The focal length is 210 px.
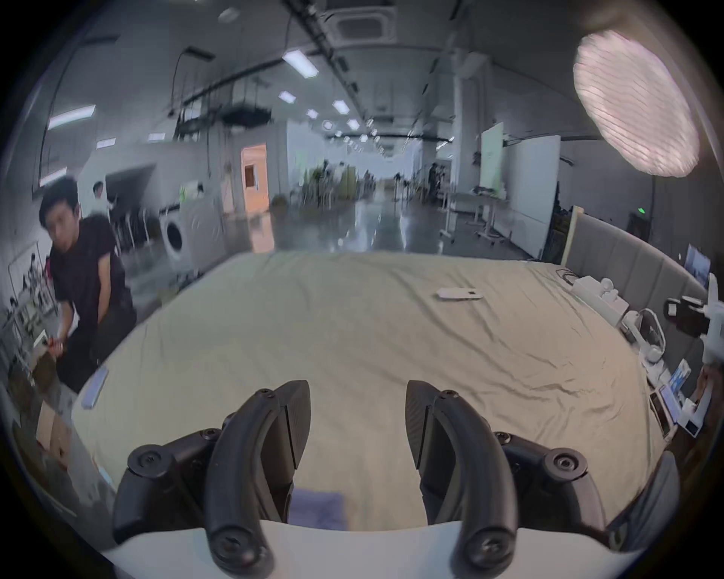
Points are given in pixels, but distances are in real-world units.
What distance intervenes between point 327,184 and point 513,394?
6.622 m

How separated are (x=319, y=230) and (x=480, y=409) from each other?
3774 millimetres

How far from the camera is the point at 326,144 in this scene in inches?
234.75

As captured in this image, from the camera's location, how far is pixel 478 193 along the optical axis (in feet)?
9.174

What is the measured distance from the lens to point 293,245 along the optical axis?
300.7 cm

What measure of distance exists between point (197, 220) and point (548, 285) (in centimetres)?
292.2

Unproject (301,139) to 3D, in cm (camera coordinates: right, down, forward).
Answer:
(-198.4, -497.3, 575.3)

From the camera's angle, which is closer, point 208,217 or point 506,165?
point 208,217

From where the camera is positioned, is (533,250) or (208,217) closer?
(208,217)

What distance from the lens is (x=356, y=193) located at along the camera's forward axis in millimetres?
6237

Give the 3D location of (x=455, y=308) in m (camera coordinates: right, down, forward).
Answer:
(0.279, 0.053, 0.601)

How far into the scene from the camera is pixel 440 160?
223.82 inches

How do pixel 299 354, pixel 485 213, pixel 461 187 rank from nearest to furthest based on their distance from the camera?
pixel 299 354
pixel 485 213
pixel 461 187

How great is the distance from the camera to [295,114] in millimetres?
5330

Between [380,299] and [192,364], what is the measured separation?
551 mm

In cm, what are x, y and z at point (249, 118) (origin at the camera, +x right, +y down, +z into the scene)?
(-341.5, -520.7, 451.2)

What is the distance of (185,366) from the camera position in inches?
14.89

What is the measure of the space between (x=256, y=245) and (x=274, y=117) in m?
5.625

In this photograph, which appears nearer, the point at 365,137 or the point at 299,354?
the point at 299,354

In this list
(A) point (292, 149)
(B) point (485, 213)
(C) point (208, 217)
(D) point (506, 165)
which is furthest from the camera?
(A) point (292, 149)

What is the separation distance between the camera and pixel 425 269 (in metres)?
0.846

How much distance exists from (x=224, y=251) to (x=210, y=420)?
2568 millimetres

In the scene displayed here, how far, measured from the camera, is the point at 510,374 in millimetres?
369
